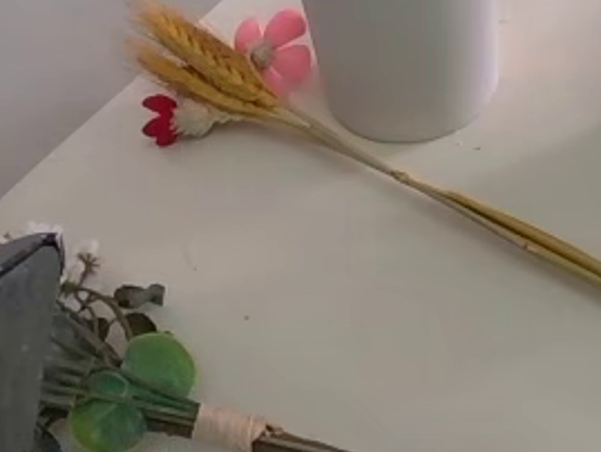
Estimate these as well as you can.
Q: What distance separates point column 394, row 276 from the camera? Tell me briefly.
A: The distance between the lens and point column 394, row 276 is 329 millimetres.
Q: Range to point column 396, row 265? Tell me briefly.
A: Point column 396, row 265 appears at a camera distance of 333 millimetres.
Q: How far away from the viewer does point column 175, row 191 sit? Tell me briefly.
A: Along the camera's viewing axis, point column 175, row 191 is 386 millimetres out.
